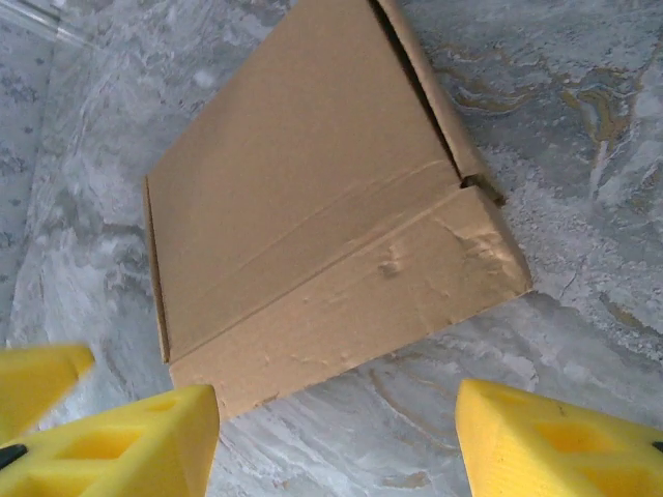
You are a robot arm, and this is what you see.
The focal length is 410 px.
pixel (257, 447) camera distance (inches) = 9.4
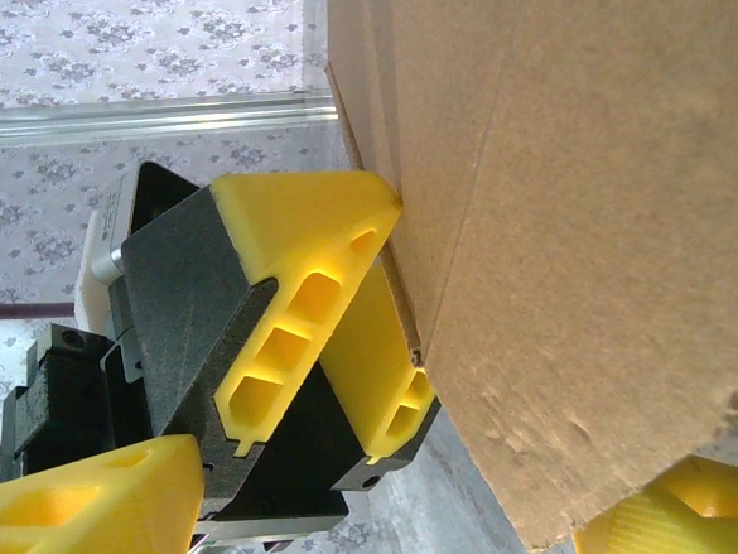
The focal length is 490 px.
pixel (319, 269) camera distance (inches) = 3.9
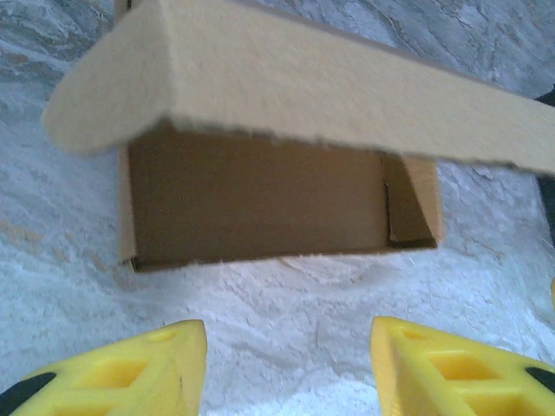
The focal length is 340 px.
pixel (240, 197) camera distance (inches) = 8.3
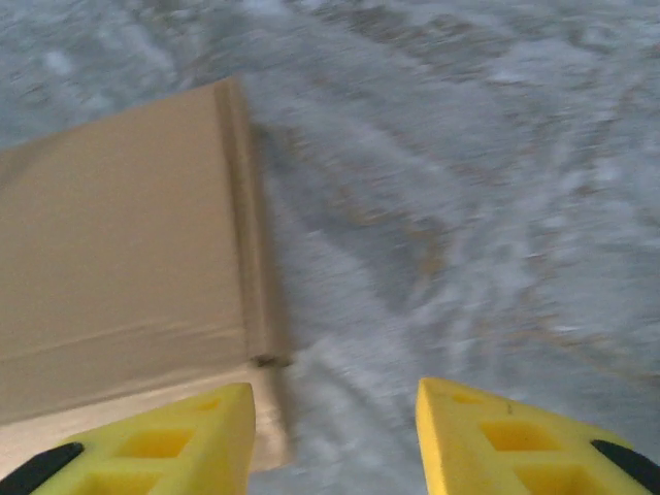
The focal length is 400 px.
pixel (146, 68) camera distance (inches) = 10.6
